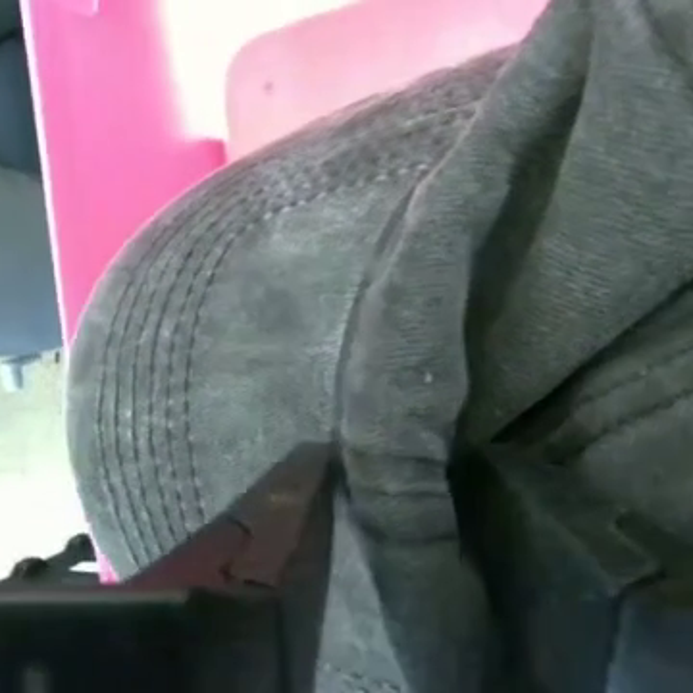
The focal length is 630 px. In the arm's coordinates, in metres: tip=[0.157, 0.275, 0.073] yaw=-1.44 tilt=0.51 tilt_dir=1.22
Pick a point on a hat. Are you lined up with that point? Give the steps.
Hat: pixel (401, 462)
Going straight down, the gripper lands at: (404, 457)
Gap right in the picture ~ 0.007 m
Gap up in the picture ~ 0.005 m
Picture right, in the arm's axes = (cos(yaw), sin(yaw)) = (cos(-1.44), sin(-1.44)) = (0.130, -0.991)
Picture up, in the arm's axes = (-sin(yaw), cos(yaw)) = (0.991, 0.130)
Move = gap right * picture right + gap up * picture up = 0.007 * (0.130, -0.991) + 0.005 * (0.991, 0.130) = (0.006, -0.006) m
New position = tip + move = (0.157, 0.275) + (0.006, -0.006) = (0.163, 0.269) m
Distance to move = sqrt(0.006**2 + (-0.006)**2) = 0.008 m
Lined up (within 0.02 m)? 0.008 < 0.02, so yes
